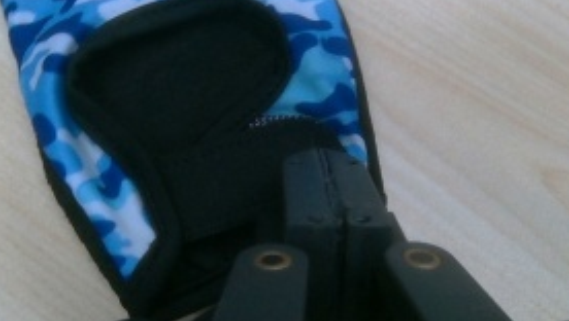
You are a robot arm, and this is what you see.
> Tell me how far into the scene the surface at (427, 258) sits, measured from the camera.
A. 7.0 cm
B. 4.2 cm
A. 7.0 cm
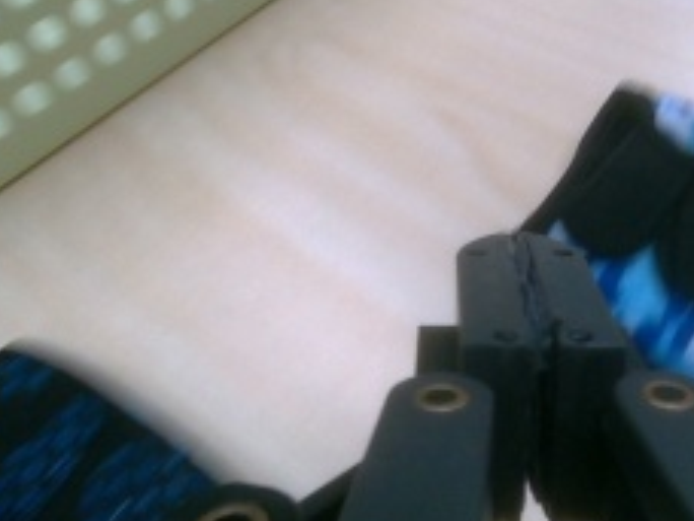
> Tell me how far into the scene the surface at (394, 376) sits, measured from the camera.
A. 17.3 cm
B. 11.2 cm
A. 17.3 cm
